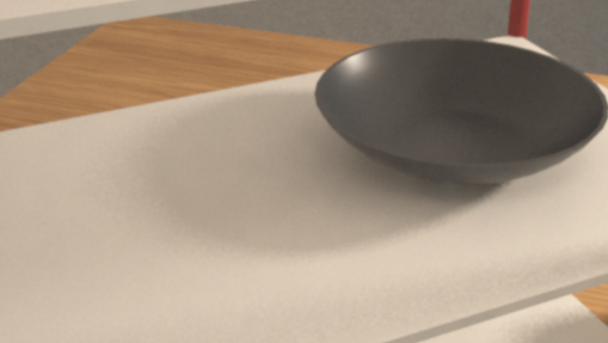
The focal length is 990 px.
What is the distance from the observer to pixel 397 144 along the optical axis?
60.0 centimetres

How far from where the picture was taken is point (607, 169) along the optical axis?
580 mm

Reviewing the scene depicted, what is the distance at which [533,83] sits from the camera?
0.634m

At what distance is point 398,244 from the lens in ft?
1.689

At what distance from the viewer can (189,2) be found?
33.2 centimetres

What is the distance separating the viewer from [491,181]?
0.533 m

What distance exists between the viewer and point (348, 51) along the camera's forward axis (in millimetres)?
1191

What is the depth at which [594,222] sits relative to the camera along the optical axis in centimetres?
53.1
